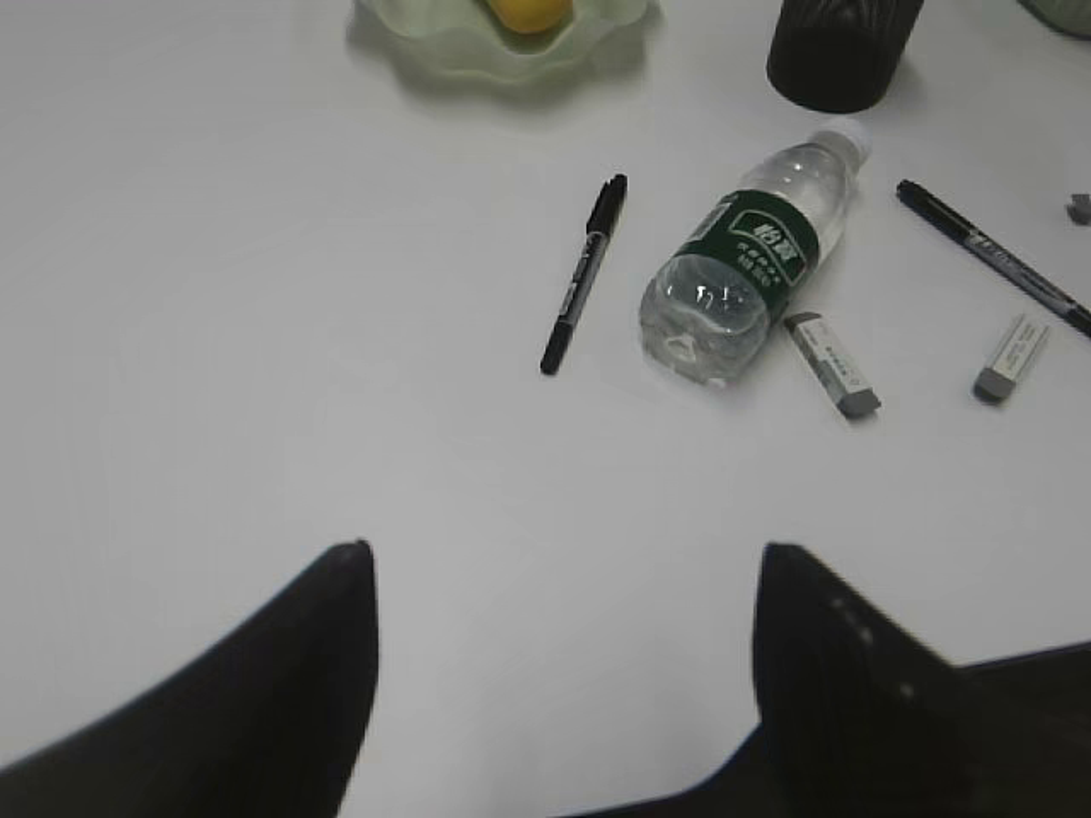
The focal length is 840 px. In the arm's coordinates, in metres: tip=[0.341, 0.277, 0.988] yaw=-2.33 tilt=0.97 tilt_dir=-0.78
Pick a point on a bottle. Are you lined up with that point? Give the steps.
Bottle: pixel (710, 307)
Spot straight below the gripper: (530, 815)
Error right in the picture ≈ 0.076 m
Error up in the picture ≈ 0.200 m
Picture right, in the arm's axes = (cos(yaw), sin(yaw)) = (cos(-2.33), sin(-2.33)) = (-0.688, -0.725)
Picture up, in the arm's axes = (-sin(yaw), cos(yaw)) = (0.725, -0.688)
Move = error right × picture right + error up × picture up = 0.076 × (-0.688, -0.725) + 0.200 × (0.725, -0.688) = (0.093, -0.193) m
Target = tip + move = (0.341, 0.277) + (0.093, -0.193) = (0.434, 0.084) m
Distance to move = √(0.093² + (-0.193)²) = 0.214 m
Lined up (within 0.02 m)? 0.214 ≥ 0.02, so no
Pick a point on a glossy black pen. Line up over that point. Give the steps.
Glossy black pen: pixel (611, 196)
Spot straight below the gripper: (530, 815)
Error right in the picture ≈ 0.038 m
Error up in the picture ≈ 0.306 m
Picture right, in the arm's axes = (cos(yaw), sin(yaw)) = (cos(-2.33), sin(-2.33)) = (-0.688, -0.725)
Picture up, in the arm's axes = (-sin(yaw), cos(yaw)) = (0.725, -0.688)
Move = error right × picture right + error up × picture up = 0.038 × (-0.688, -0.725) + 0.306 × (0.725, -0.688) = (0.196, -0.238) m
Target = tip + move = (0.341, 0.277) + (0.196, -0.238) = (0.537, 0.039) m
Distance to move = √(0.196² + (-0.238)²) = 0.308 m
Lined up before the move (within 0.02 m)? 0.308 ≥ 0.02, so no
